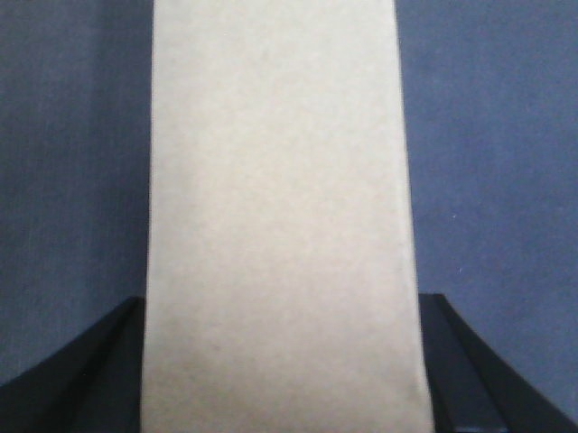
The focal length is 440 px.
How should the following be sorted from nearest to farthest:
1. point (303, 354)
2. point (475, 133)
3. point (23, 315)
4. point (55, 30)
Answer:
point (303, 354)
point (23, 315)
point (55, 30)
point (475, 133)

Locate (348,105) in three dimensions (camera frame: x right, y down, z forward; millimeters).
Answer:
(14, -20, 92)

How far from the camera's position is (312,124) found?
0.298ft

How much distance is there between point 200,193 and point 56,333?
0.23 metres

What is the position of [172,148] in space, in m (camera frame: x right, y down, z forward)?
(-0.023, -0.011, 0.092)

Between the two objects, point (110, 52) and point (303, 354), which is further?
point (110, 52)

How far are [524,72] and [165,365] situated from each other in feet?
1.28

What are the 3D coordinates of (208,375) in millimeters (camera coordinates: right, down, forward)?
(-13, 31, 80)

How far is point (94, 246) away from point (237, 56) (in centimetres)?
22.4

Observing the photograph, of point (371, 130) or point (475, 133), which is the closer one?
point (371, 130)

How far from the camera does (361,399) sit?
79mm

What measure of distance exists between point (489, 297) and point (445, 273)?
0.119ft

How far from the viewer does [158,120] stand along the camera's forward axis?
0.09 meters

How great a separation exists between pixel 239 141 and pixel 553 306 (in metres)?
0.33

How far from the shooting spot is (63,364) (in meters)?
0.08

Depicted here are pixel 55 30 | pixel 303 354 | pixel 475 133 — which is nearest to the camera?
pixel 303 354

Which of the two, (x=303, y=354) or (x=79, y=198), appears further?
(x=79, y=198)

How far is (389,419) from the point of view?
0.08 m

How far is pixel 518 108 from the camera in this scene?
0.36 m

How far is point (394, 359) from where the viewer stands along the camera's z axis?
0.08 metres

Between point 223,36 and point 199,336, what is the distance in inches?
2.44

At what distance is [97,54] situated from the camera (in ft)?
1.01

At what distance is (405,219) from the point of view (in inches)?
3.43
